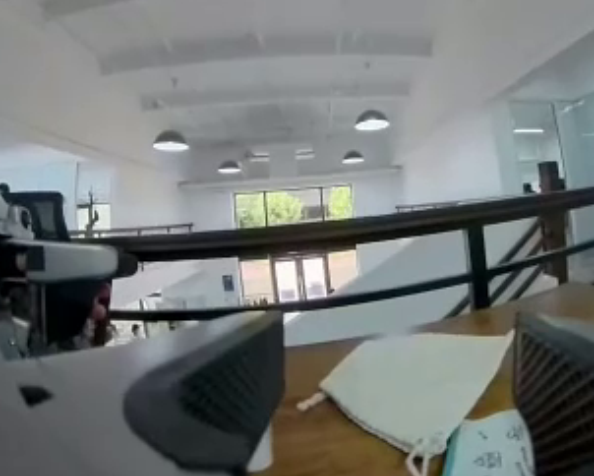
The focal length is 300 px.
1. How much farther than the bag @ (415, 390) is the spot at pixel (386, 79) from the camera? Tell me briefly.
459 cm behind.
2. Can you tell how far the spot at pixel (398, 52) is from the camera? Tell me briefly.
About 387 cm from the camera.
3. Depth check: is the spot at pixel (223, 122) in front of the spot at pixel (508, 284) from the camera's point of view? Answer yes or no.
No.
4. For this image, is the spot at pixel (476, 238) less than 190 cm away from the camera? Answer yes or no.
Yes.
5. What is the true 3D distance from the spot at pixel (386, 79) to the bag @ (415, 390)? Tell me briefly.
About 582 cm apart.
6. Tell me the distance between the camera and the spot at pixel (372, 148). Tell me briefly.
667 cm from the camera.
